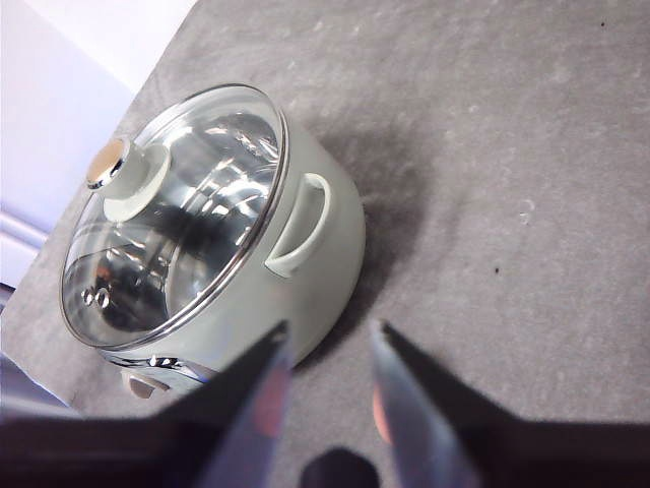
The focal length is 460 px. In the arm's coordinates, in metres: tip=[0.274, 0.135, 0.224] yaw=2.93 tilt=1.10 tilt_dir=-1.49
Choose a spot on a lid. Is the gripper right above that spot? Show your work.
Lid: at (177, 210)
Going straight down, the gripper lands at: (497, 469)
Offset right in the image ≈ -0.254 m
Offset up in the image ≈ 0.249 m
Image right, in the arm's axes = (cos(yaw), sin(yaw)) = (cos(2.93), sin(2.93)) = (-0.978, 0.210)
Image up, in the arm's axes = (-sin(yaw), cos(yaw)) = (-0.210, -0.978)
Move = offset right × image right + offset up × image up = -0.254 × (-0.978, 0.210) + 0.249 × (-0.210, -0.978) = (0.196, -0.297) m
Goal = tip + move = (0.274, 0.135) + (0.196, -0.297) = (0.470, -0.162) m
Distance to move = √(0.196² + (-0.297)²) = 0.356 m
Lined up (within 0.02 m)? 0.356 ≥ 0.02, so no
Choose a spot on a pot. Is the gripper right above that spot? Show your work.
Pot: at (219, 231)
Going straight down, the gripper lands at: (497, 469)
Offset right in the image ≈ -0.227 m
Offset up in the image ≈ 0.239 m
Image right, in the arm's axes = (cos(yaw), sin(yaw)) = (cos(2.93), sin(2.93)) = (-0.978, 0.210)
Image up, in the arm's axes = (-sin(yaw), cos(yaw)) = (-0.210, -0.978)
Move = offset right × image right + offset up × image up = -0.227 × (-0.978, 0.210) + 0.239 × (-0.210, -0.978) = (0.172, -0.281) m
Goal = tip + move = (0.274, 0.135) + (0.172, -0.281) = (0.446, -0.146) m
Distance to move = √(0.172² + (-0.281)²) = 0.329 m
Lined up (within 0.02 m)? 0.329 ≥ 0.02, so no
